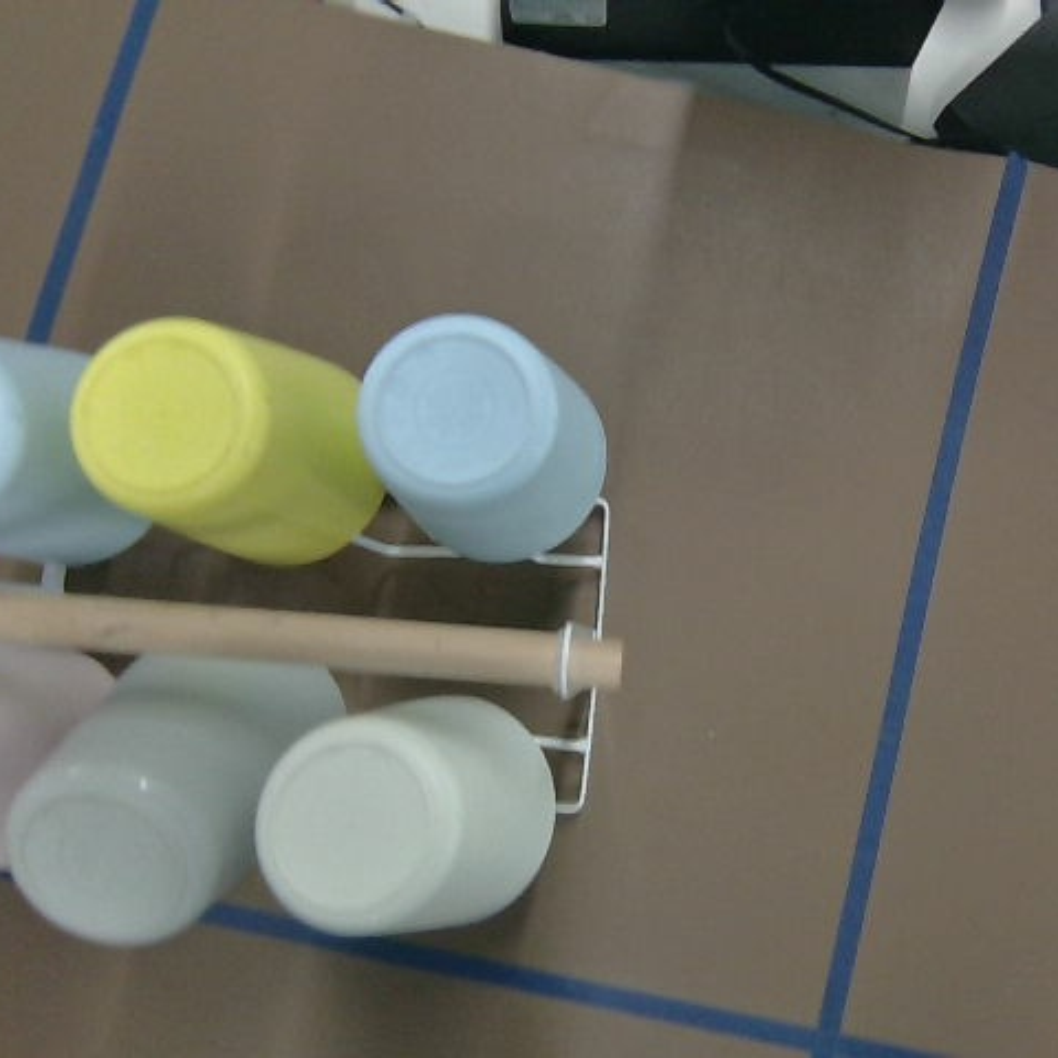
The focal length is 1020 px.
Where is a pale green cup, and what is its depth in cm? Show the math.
Location: (406, 838)
Opposite edges: (390, 706), (418, 932)
Size in pixels = √((418 - 390)² + (932 - 706)²) = 228 px
Real size ≈ 6.2 cm
Depth = focal length · real size / size in pixels = 1020 · 6.2 / 228 = 27.7 cm
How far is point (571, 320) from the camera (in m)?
0.451
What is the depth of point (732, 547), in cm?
44.5
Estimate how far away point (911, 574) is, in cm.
44.7
